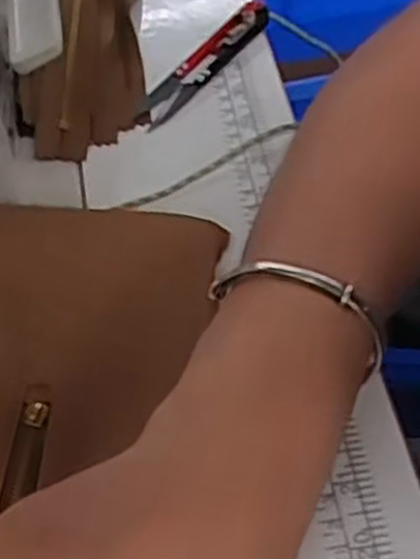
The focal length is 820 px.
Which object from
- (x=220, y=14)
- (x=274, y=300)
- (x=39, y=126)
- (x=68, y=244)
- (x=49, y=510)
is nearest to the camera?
(x=49, y=510)

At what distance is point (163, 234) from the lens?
365 mm

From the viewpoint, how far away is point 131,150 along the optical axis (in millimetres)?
416

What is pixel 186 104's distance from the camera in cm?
42.9

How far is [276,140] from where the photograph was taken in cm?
41.0

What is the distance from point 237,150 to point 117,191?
0.202ft

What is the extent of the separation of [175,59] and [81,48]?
9.73 inches

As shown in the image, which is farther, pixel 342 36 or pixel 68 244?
pixel 342 36

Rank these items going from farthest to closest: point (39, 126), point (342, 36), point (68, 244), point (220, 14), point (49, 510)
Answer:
point (342, 36) > point (220, 14) > point (39, 126) > point (68, 244) > point (49, 510)

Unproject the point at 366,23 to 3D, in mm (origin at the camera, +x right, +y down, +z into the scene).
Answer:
(162, -267, 904)

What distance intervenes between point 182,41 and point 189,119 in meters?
0.248

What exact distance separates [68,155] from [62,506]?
8.98 inches

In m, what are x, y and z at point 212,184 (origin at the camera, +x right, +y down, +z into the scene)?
(0.001, -0.044, 0.393)

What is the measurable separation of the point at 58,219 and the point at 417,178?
0.151 meters

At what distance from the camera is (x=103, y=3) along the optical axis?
17.63 inches

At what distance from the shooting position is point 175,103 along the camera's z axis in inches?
16.88

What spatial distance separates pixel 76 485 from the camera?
0.233 meters

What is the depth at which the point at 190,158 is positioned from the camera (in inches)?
15.98

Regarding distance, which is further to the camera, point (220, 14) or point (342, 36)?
point (342, 36)

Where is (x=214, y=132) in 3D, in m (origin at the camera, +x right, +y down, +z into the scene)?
(0.002, -0.073, 0.420)

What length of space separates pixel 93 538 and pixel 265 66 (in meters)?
0.302

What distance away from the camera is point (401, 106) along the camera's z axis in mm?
303

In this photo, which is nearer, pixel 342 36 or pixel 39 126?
pixel 39 126
